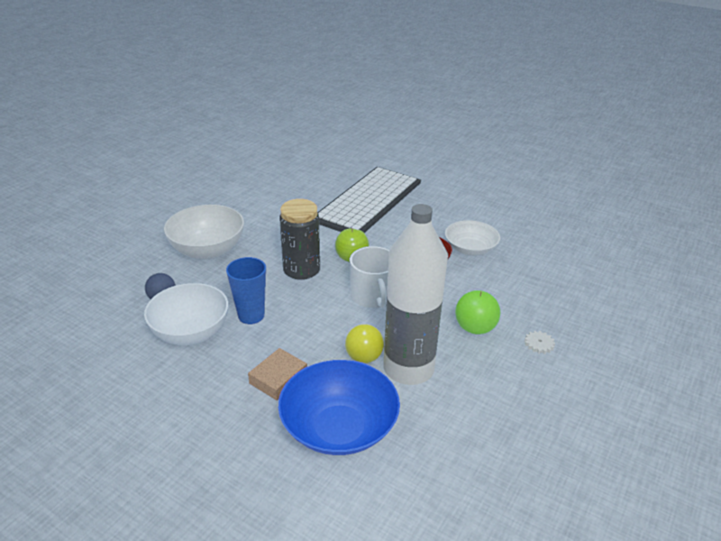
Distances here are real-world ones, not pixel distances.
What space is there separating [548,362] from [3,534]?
85.8 centimetres

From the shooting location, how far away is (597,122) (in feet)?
6.442

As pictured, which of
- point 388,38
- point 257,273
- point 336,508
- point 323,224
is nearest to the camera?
point 336,508

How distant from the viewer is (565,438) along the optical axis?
38.76 inches

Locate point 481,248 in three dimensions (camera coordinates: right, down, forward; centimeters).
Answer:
(26.1, -4.8, 139.2)

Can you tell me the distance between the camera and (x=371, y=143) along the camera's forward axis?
1.815 meters

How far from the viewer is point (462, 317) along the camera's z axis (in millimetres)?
1142

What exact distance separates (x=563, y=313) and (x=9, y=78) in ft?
6.489

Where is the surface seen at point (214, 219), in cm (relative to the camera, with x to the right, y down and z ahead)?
(-32.2, -11.2, 141.9)

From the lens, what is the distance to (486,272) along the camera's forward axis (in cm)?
132.8

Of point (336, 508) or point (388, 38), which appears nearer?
point (336, 508)

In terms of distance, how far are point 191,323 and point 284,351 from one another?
0.670 ft

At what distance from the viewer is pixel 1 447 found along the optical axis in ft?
3.132

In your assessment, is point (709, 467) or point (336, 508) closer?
point (336, 508)

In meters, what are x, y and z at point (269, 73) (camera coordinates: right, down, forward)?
(-0.321, -0.690, 2.264)

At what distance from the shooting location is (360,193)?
1.552 m

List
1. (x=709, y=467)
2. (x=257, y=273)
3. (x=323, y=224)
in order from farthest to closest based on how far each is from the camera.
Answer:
(x=323, y=224) > (x=257, y=273) > (x=709, y=467)

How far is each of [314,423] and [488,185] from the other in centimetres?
87.1

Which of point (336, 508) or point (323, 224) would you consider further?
point (323, 224)

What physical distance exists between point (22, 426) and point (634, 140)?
168.7 centimetres

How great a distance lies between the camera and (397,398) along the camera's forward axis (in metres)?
0.973

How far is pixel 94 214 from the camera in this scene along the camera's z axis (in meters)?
1.488

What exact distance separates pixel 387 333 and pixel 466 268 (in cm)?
36.2
